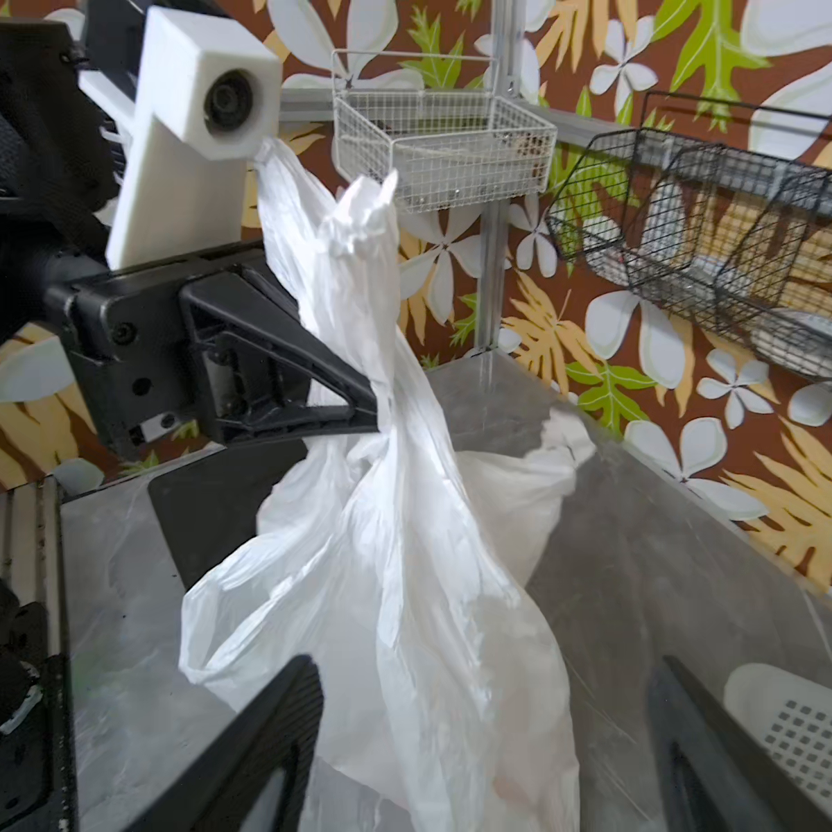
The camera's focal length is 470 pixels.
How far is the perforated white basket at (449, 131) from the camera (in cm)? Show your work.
True size ≈ 29.4 cm
Opposite edges: (335, 126), (547, 173)
Apparent size = √((547 - 335)² + (173 - 126)²) = 217 px
Distance = focal length · true size / apparent size = 470 · 29.4 / 217 = 63.7 cm
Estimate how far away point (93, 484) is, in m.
0.667
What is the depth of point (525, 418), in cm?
79.0
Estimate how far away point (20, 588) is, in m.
0.514
